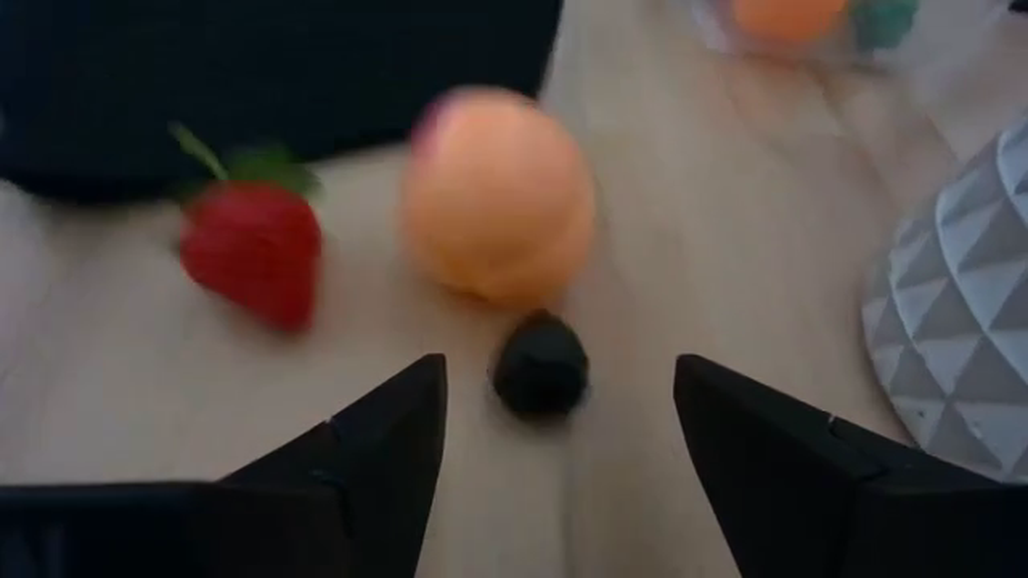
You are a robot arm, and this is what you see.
**Question:** The strawberry — depth?
**Answer:** 11.7 cm

**Question:** Guess how far the pale peach-coloured ball at (498, 198) is from the lens.
**Answer:** 11.5 cm

**Question:** How broad is the pale peach-coloured ball at (498, 198)?
**Answer:** 4.7 cm

